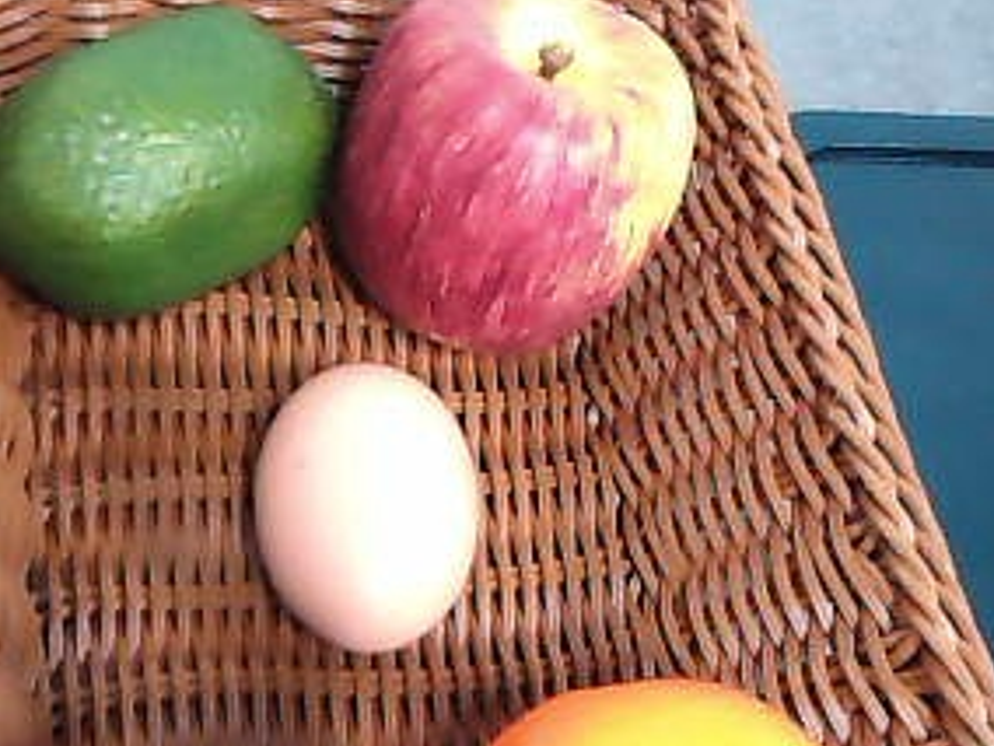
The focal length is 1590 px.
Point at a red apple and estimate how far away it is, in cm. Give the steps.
Pixel: (519, 131)
Endpoints: (356, 110), (665, 223)
Span in pixels = √((665 - 356)² + (223 - 110)²) = 329 px
Actual span ≈ 6.6 cm
Depth = focal length · actual span / span in pixels = 1590 · 6.6 / 329 = 31.9 cm
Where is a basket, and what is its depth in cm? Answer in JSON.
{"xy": [75, 653], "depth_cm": 30.7}
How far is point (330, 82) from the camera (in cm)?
36.8
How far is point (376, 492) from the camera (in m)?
0.295
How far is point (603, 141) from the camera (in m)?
0.306
